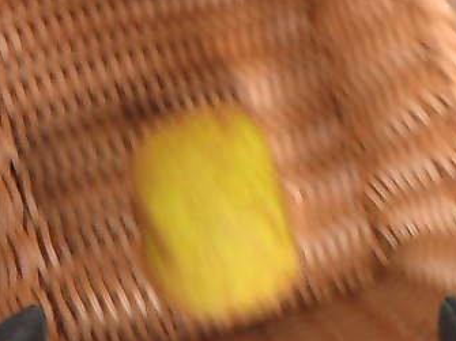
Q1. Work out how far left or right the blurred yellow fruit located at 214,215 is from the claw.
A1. Left 1.0 cm

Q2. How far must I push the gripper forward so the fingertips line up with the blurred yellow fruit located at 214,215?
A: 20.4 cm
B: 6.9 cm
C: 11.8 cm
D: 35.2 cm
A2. B: 6.9 cm

